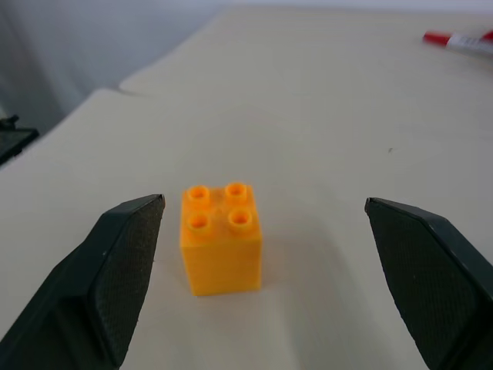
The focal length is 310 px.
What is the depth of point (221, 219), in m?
0.119
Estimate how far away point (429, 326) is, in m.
0.068
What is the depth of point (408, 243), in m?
0.078
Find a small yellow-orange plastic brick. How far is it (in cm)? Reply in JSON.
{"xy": [221, 239], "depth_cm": 11.2}
